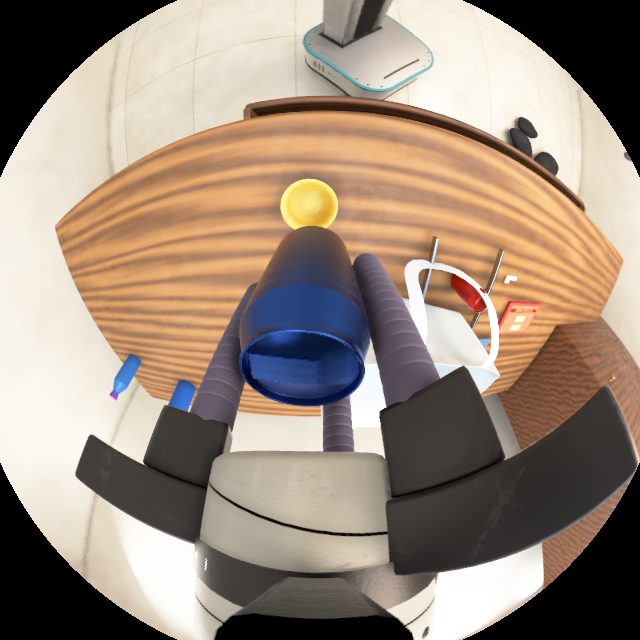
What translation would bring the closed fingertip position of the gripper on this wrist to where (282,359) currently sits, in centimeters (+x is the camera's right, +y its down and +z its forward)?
(-1.2, 2.6, -7.4)

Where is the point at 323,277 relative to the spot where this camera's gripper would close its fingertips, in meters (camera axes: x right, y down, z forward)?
(0.001, -0.001, -0.069)

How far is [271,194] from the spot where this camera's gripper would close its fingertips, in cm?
29.8

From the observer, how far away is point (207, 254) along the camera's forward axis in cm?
39.8

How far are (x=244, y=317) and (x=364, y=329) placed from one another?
0.137 feet

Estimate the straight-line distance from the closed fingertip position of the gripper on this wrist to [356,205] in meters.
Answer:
0.29

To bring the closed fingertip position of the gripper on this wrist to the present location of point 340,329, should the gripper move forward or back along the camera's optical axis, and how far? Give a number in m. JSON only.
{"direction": "back", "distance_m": 0.079}

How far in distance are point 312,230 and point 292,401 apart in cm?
9.5

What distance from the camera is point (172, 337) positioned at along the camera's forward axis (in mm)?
557

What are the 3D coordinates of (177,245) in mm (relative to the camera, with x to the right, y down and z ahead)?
(-319, -167, 378)

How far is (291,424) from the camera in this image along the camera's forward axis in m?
1.08

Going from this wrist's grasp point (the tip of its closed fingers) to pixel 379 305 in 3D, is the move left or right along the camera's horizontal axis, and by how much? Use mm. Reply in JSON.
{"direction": "right", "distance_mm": 22}

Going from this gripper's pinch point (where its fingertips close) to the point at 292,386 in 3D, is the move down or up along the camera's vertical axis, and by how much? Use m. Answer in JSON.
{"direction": "down", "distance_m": 0.039}

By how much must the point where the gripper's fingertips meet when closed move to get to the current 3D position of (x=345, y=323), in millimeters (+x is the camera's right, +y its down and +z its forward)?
(8, 14, -77)

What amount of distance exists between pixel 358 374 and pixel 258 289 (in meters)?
0.05

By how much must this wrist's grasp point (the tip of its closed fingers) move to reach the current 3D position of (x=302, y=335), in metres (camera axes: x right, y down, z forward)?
(-0.005, 0.018, -0.079)

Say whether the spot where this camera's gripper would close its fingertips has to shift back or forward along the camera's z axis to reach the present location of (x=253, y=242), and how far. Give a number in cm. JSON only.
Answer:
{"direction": "forward", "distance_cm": 24.7}

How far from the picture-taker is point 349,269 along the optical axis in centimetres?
9.5

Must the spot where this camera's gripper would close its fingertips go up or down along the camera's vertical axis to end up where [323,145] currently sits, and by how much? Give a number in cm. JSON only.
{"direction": "up", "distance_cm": 28.3}

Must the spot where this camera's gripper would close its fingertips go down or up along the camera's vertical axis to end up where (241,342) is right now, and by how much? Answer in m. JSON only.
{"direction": "down", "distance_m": 0.021}
